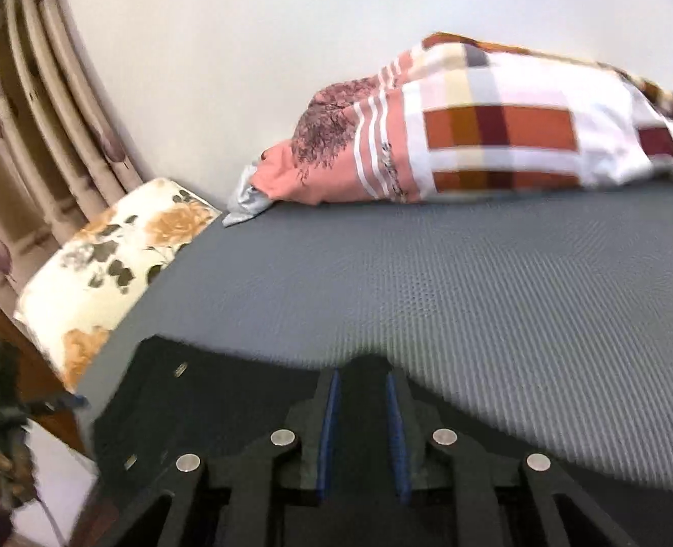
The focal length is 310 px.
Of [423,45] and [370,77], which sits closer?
[423,45]

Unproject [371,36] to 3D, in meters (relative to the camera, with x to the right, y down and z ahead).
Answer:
(0.048, -0.394, 0.409)

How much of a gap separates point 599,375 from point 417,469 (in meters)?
0.165

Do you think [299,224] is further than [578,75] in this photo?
Yes

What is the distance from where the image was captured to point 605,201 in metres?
0.243

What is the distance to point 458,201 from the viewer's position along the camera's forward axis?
0.346 m

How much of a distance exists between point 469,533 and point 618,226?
320mm

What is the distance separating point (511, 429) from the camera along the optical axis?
0.484 feet

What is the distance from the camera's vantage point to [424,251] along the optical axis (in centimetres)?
31.1

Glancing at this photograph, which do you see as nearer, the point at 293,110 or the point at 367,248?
the point at 367,248

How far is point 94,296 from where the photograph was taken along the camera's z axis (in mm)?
572

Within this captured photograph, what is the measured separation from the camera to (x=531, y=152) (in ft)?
0.869

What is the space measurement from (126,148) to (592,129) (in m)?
1.322

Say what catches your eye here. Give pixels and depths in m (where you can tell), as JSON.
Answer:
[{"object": "floral pillow", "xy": [119, 267], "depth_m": 0.625}, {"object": "curtain", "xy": [22, 120]}, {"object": "pants", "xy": [210, 409], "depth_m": 0.231}]

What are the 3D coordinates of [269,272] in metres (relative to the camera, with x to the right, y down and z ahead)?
(-0.089, -0.002, 0.414)

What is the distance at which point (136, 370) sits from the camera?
299 mm

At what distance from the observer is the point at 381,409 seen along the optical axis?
189mm

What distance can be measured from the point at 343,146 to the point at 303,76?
9.72 inches
